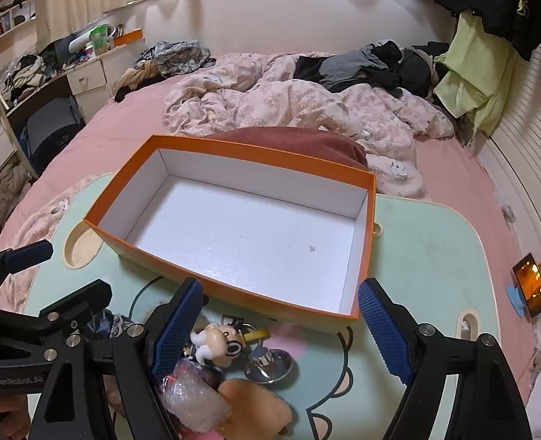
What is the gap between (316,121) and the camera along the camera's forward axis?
51.0cm

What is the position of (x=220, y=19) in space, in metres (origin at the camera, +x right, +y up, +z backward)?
(-0.284, 1.079, -0.928)

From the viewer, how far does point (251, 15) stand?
89.7cm

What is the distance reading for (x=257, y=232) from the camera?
22.8 cm

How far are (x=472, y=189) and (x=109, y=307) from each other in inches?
34.49

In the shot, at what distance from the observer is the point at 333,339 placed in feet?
0.553

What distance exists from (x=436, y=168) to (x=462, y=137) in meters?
0.341

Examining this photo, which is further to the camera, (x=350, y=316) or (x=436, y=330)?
(x=350, y=316)

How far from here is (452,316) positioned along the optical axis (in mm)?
165

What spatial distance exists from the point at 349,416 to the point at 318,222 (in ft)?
0.593

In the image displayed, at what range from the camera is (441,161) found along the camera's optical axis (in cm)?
61.4

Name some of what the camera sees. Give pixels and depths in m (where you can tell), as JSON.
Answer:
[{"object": "pink bed", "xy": [133, 121], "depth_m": 0.784}, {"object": "white desk", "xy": [87, 75]}, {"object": "rumpled floral quilt", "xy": [304, 110], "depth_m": 0.510}]

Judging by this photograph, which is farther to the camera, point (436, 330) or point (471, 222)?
point (471, 222)

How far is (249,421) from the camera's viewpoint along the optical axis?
11.0cm

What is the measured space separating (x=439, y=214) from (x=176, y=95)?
68.5 cm

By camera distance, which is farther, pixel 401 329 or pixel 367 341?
pixel 367 341

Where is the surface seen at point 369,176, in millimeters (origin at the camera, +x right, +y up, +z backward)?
(83, 36, -186)

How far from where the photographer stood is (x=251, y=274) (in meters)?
0.204
